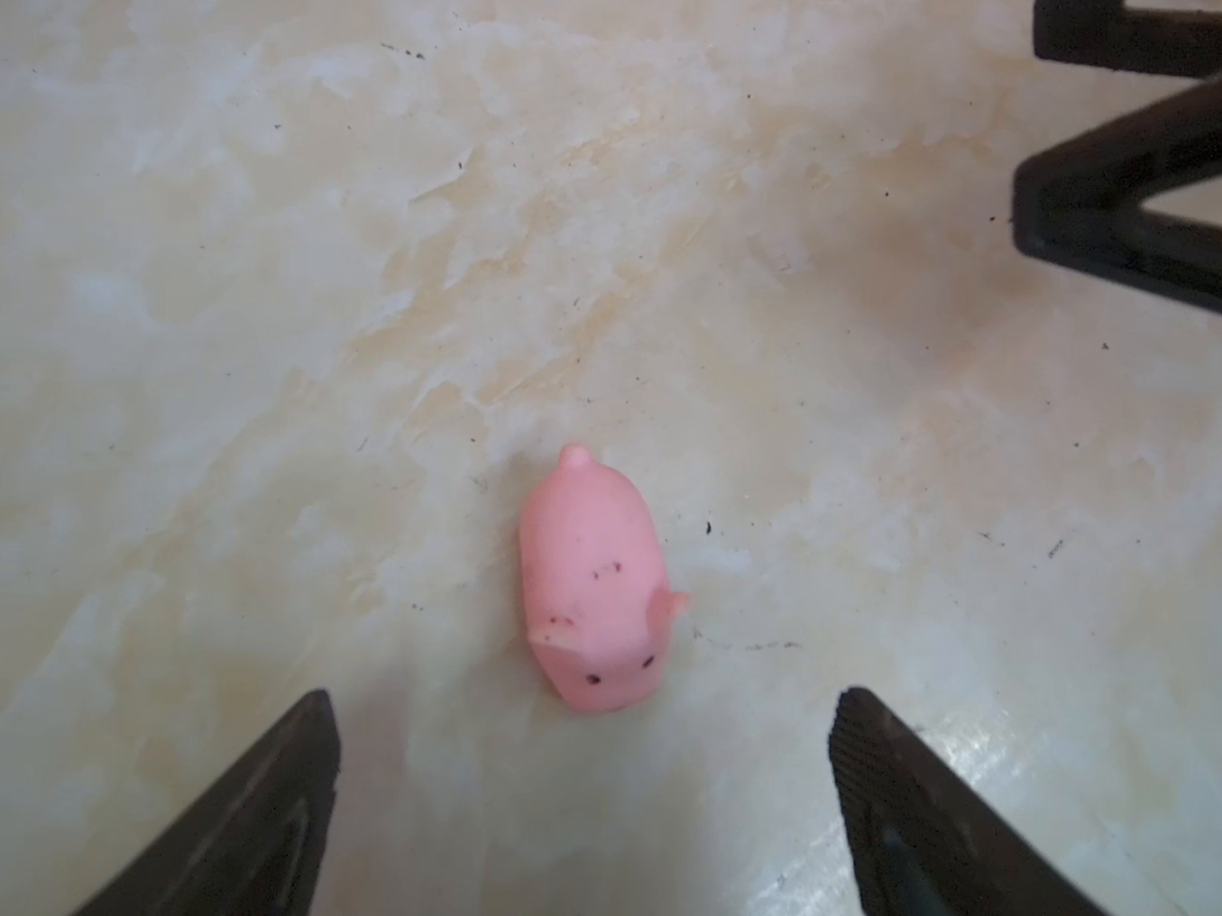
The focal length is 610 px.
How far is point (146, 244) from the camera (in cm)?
16.1
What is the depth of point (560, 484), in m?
0.129
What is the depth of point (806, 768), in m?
0.135
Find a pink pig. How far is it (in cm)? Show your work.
Location: (604, 609)
Endpoints: (526, 608), (660, 547)
Size in pixels = √((660 − 526)² + (608 − 547)²) = 147 px
Actual size ≈ 2.9 cm
Distance = focal length × actual size ÷ size in pixels = 610 × 2.9 ÷ 147 = 12.0 cm
